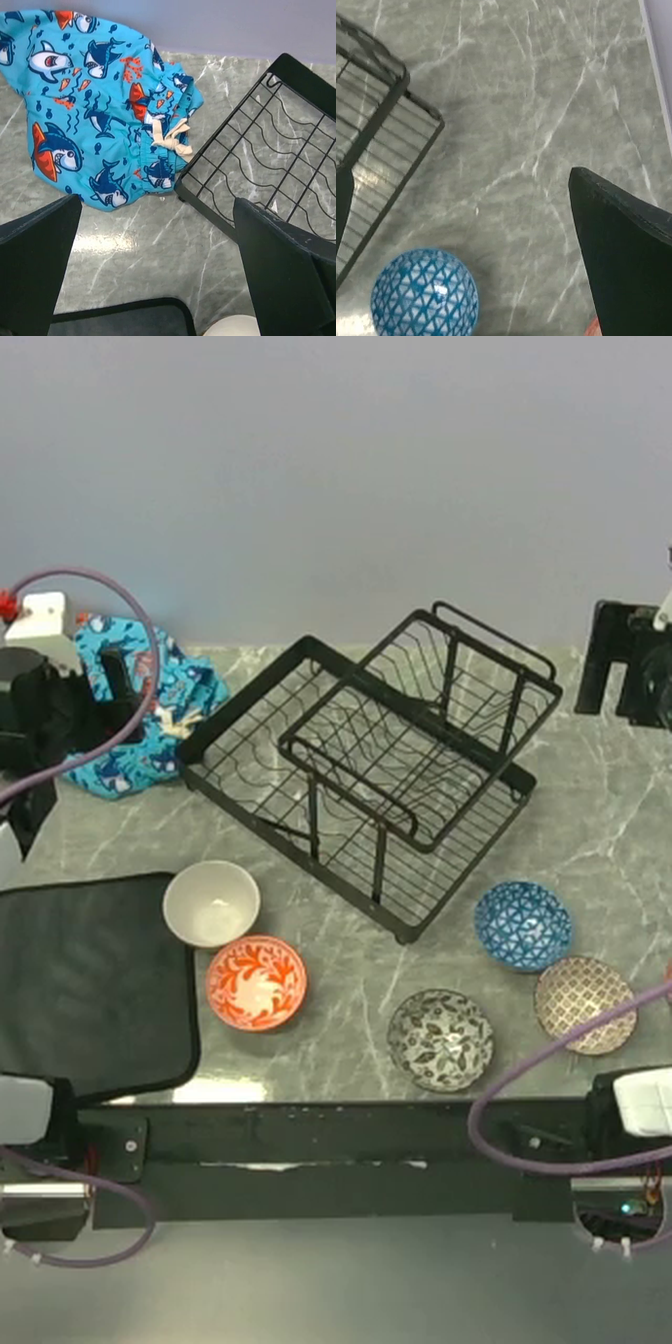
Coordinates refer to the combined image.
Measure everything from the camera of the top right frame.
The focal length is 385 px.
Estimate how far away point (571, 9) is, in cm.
53.3
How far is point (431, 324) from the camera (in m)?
0.43
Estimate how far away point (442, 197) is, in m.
0.49
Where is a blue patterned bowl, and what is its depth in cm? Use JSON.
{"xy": [424, 303], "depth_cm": 44.7}
